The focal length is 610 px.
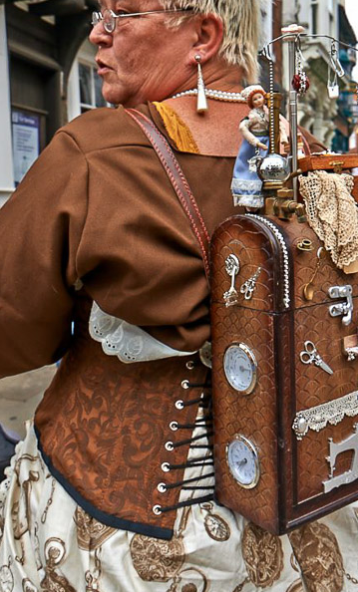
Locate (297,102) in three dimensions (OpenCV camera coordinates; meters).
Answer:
(0.23, -0.38, 1.18)

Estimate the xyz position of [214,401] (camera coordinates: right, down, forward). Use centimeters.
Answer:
(7, 21, 122)

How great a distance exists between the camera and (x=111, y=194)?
42.6 inches

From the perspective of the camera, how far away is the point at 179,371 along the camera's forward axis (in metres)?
1.27

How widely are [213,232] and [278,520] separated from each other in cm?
53

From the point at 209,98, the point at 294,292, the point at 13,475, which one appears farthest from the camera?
the point at 13,475

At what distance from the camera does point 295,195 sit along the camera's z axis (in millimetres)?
1126

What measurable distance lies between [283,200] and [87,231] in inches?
14.1

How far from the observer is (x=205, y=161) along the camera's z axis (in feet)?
4.00

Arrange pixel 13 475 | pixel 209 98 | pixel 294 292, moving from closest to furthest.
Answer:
pixel 294 292 < pixel 209 98 < pixel 13 475

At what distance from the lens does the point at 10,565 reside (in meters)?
1.40

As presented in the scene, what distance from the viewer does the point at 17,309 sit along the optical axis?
117 centimetres

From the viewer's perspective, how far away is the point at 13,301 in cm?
116

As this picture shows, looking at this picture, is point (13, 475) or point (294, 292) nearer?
point (294, 292)

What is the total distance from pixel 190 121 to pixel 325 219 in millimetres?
349

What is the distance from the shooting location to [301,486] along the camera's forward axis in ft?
3.70

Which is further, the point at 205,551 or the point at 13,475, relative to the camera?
the point at 13,475

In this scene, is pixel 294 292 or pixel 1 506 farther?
pixel 1 506

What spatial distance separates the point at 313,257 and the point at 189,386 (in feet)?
1.24

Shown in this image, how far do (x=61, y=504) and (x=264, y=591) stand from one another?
1.49 ft

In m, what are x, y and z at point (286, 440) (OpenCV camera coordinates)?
(0.19, 0.25, 1.09)

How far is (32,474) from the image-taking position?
4.79 feet

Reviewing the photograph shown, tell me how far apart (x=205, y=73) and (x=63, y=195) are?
1.51 feet
